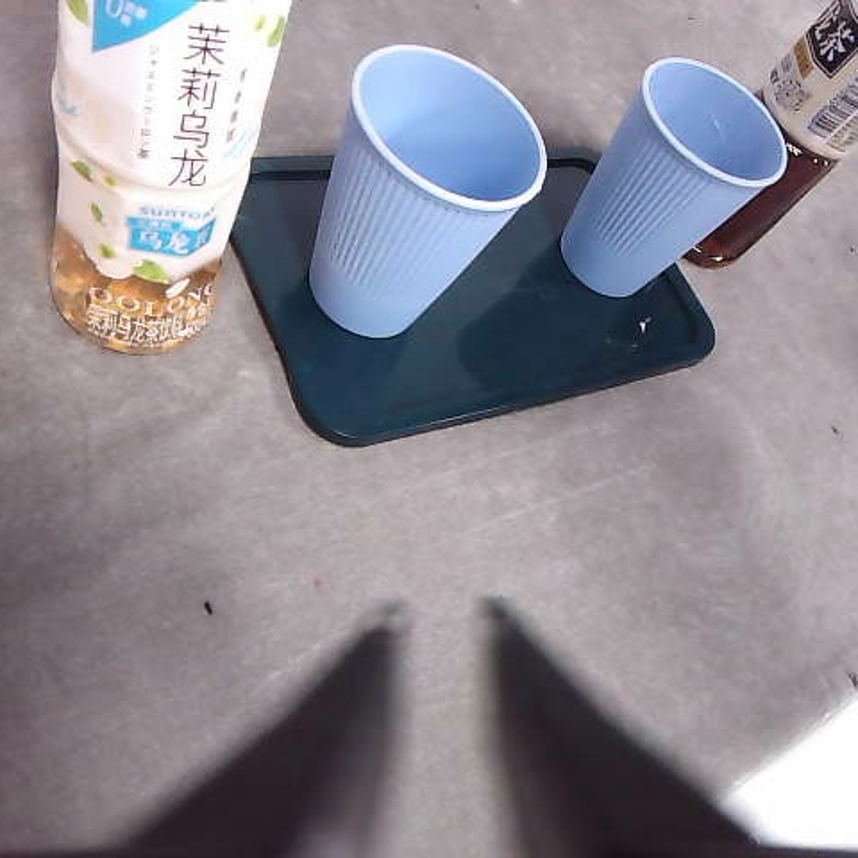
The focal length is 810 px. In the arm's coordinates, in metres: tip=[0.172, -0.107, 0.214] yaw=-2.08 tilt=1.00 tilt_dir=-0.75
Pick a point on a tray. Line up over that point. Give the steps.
Tray: pixel (521, 338)
Spot straight below the gripper: (246, 826)
Error right in the image ≈ 0.111 m
Error up in the image ≈ 0.237 m
Image right, in the arm's axes = (cos(yaw), sin(yaw)) = (cos(-2.08), sin(-2.08)) = (-0.487, -0.873)
Image up, in the arm's axes = (-sin(yaw), cos(yaw)) = (0.873, -0.487)
Move = error right * image right + error up * image up = 0.111 * (-0.487, -0.873) + 0.237 * (0.873, -0.487) = (0.153, -0.212) m
Goal = tip + move = (0.172, -0.107) + (0.153, -0.212) = (0.325, -0.319) m
Length of the move = sqrt(0.153^2 + (-0.212)^2) = 0.261 m
Lined up before moving (within 0.02 m)? 0.261 >= 0.02, so no
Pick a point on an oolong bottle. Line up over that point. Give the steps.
Oolong bottle: pixel (154, 163)
Spot straight below the gripper: (246, 826)
Error right in the image ≈ -0.069 m
Error up in the image ≈ 0.163 m
Image right, in the arm's axes = (cos(yaw), sin(yaw)) = (cos(-2.08), sin(-2.08)) = (-0.487, -0.873)
Image up, in the arm's axes = (-sin(yaw), cos(yaw)) = (0.873, -0.487)
Move = error right * image right + error up * image up = -0.069 * (-0.487, -0.873) + 0.163 * (0.873, -0.487) = (0.176, -0.019) m
Goal = tip + move = (0.172, -0.107) + (0.176, -0.019) = (0.348, -0.126) m
Length of the move = sqrt(0.176^2 + (-0.019)^2) = 0.177 m
Lined up before moving (within 0.02 m)? 0.177 >= 0.02, so no
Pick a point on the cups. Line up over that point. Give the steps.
Cups: pixel (424, 188)
Spot straight below the gripper: (246, 826)
Error right in the image ≈ 0.019 m
Error up in the image ≈ 0.193 m
Image right, in the arm's axes = (cos(yaw), sin(yaw)) = (cos(-2.08), sin(-2.08)) = (-0.487, -0.873)
Image up, in the arm's axes = (-sin(yaw), cos(yaw)) = (0.873, -0.487)
Move = error right * image right + error up * image up = 0.019 * (-0.487, -0.873) + 0.193 * (0.873, -0.487) = (0.159, -0.111) m
Goal = tip + move = (0.172, -0.107) + (0.159, -0.111) = (0.331, -0.218) m
Length of the move = sqrt(0.159^2 + (-0.111)^2) = 0.194 m
Lined up before moving (within 0.02 m)? 0.194 >= 0.02, so no
